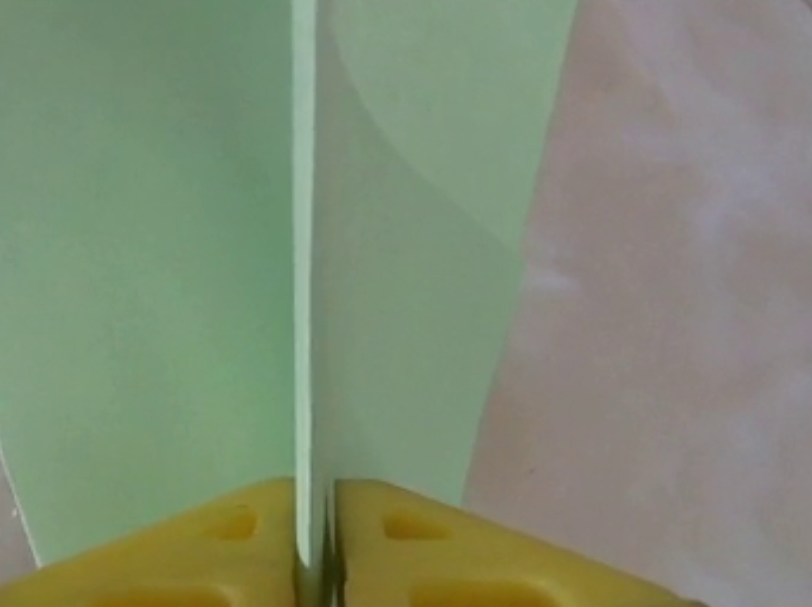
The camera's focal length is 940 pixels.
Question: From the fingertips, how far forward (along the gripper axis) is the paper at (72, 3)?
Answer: 6 centimeters.

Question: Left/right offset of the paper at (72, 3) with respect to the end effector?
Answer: 3 centimeters to the left.

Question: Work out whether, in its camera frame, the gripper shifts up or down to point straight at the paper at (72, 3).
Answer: Up.

